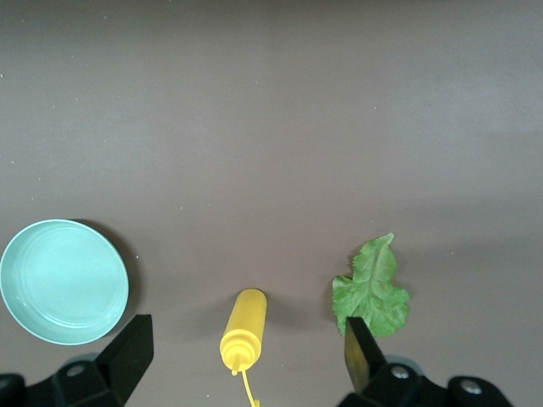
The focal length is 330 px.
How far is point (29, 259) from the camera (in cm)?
50.7
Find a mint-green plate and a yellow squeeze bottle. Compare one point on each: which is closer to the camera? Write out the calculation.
Mint-green plate: pixel (63, 275), depth: about 51.1 cm
Yellow squeeze bottle: pixel (242, 338), depth: about 36.8 cm
Depths: 36.8 < 51.1
Closer: yellow squeeze bottle
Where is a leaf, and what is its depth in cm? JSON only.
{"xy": [368, 296], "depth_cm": 48.7}
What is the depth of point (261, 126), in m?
0.473
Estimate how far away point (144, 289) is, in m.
0.514
